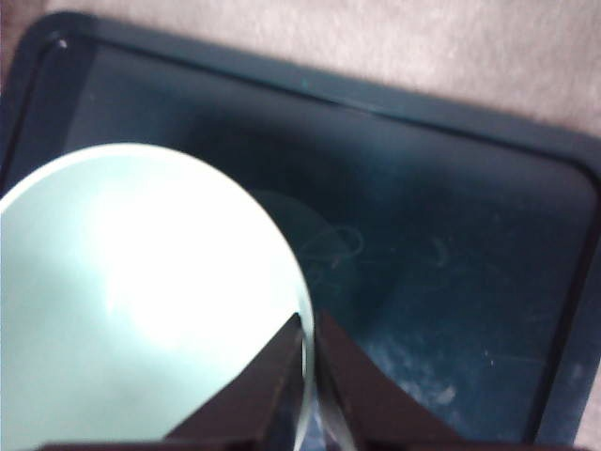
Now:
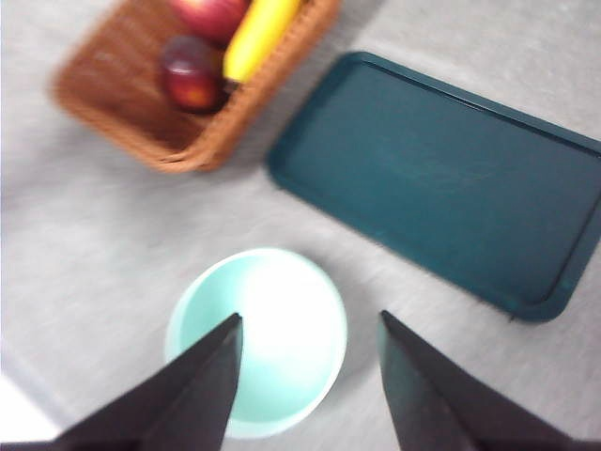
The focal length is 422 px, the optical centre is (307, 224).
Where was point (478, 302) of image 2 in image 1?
out of view
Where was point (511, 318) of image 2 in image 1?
out of view
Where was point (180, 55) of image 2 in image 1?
out of view
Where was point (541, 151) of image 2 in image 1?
[447, 178]
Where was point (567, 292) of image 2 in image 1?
out of view
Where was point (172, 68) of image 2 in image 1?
out of view
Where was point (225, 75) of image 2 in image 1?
out of view
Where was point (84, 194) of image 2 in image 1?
out of view
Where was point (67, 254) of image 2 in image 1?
out of view
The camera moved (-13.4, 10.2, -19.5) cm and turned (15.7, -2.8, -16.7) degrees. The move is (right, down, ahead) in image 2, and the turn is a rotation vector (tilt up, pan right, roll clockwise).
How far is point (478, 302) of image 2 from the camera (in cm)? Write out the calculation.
In image 1: out of view, so can't triangulate
Depth ≈ 31.8 cm
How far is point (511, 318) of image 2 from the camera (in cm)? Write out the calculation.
In image 1: out of view, so can't triangulate
Depth ≈ 30.9 cm
